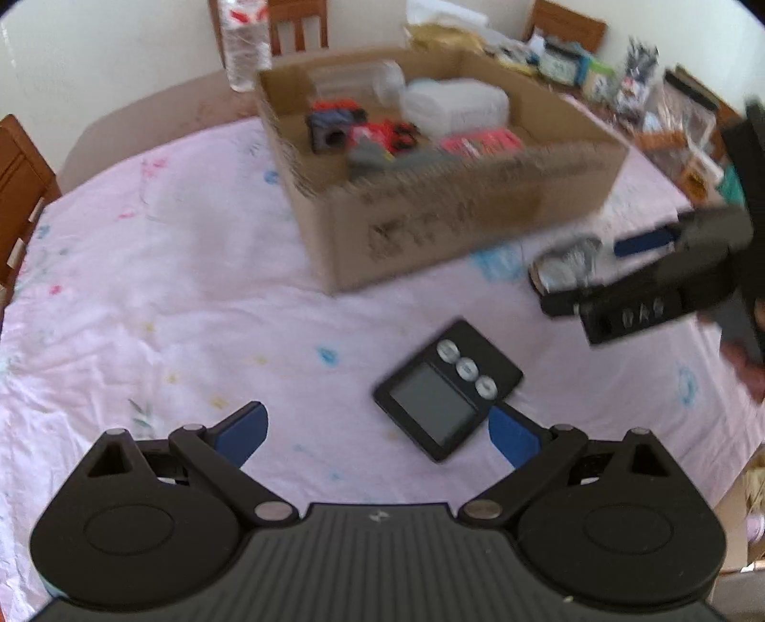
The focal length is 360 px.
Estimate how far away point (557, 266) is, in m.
0.22
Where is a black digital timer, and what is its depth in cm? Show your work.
Pixel: (439, 396)
Edges: (415, 354), (482, 421)
Apparent span = √((482 − 415)² + (421 − 354)²) = 95 px
True span ≈ 4.9 cm
Depth = focal length × true span / apparent span = 360 × 4.9 / 95 = 18.6 cm
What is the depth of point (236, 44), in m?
0.34
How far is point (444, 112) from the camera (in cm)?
25.6
